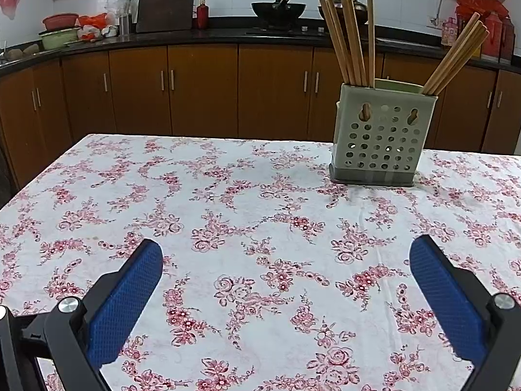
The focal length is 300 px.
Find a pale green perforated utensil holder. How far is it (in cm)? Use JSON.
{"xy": [380, 151], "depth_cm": 40.6}
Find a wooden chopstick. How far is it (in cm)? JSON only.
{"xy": [334, 33], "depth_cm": 32.6}
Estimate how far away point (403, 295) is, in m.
0.242
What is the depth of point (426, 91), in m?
0.362
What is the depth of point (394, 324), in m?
0.212
